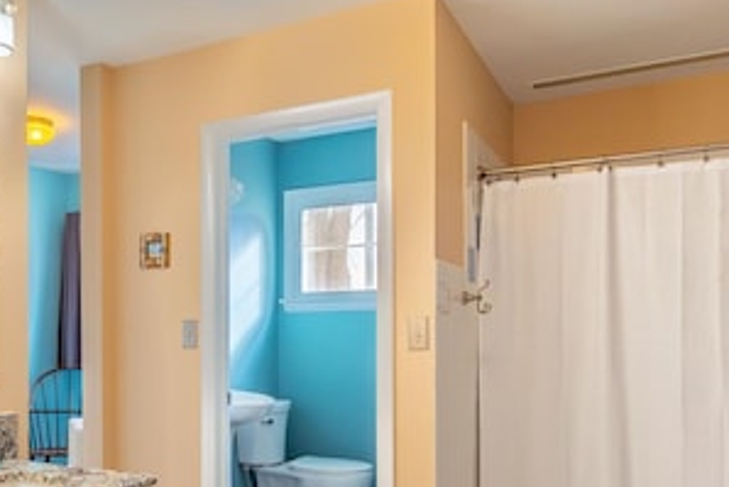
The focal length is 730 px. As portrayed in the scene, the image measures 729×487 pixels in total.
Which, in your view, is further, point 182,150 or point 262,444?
point 262,444

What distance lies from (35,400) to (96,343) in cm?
206

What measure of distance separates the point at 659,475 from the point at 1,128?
109 inches

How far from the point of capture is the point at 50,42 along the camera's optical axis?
2981 mm

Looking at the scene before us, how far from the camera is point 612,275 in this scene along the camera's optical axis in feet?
10.7

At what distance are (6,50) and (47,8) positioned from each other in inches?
26.7

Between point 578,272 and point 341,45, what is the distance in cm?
136

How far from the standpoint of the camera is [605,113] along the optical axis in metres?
4.03

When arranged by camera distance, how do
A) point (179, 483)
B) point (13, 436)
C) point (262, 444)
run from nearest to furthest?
point (13, 436), point (179, 483), point (262, 444)

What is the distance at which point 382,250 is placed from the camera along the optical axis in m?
2.81

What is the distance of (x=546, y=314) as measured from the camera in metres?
3.31

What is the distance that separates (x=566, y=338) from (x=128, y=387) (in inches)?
74.6

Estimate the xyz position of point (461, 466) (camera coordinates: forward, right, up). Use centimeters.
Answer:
(301, 38, -92)

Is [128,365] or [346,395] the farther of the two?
[346,395]

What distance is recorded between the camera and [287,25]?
301cm

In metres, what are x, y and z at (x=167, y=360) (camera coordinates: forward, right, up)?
(3.02, -0.85, -0.50)

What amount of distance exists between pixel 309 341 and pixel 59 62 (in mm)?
2208

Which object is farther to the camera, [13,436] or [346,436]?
[346,436]

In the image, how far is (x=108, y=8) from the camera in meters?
2.73

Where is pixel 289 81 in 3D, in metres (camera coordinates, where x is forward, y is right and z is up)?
(2.99, -0.31, 0.63)

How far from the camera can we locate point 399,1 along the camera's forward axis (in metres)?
2.87

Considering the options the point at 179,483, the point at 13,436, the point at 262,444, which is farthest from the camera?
the point at 262,444

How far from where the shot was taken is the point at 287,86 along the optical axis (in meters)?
2.99
